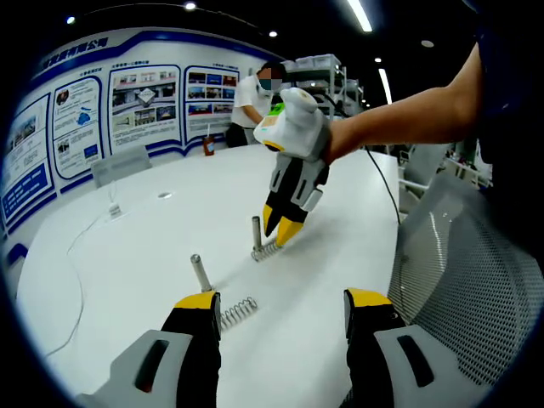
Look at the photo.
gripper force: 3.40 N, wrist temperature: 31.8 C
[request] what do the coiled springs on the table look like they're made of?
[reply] they look like they're made of metal.
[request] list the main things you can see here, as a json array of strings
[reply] ["white table", "springs", "metal pegs", "hand-held gripper", "gripper fingers with yellow tips", "people", "wall posters", "mesh chair", "ceiling lights", "cable"]
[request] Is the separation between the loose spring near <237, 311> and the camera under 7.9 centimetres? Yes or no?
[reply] no
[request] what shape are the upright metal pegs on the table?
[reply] thin cylinders
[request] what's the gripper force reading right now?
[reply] 3.40 N
